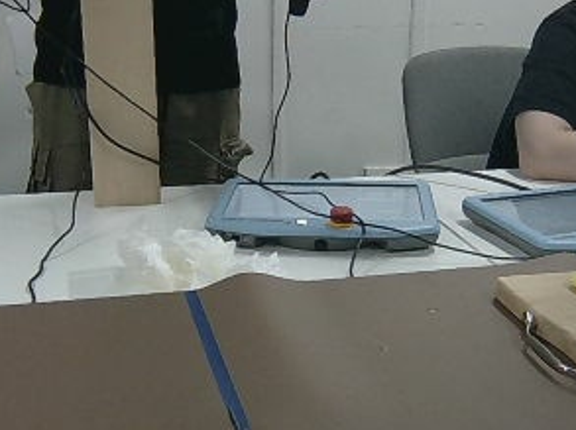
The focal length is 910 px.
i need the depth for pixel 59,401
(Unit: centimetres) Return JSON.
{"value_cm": 56}
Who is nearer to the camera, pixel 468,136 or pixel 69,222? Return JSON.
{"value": "pixel 69,222"}
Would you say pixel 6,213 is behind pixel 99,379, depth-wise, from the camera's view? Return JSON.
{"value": true}
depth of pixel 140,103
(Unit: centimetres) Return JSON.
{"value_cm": 129}
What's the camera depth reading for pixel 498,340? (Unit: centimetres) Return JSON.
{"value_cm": 65}
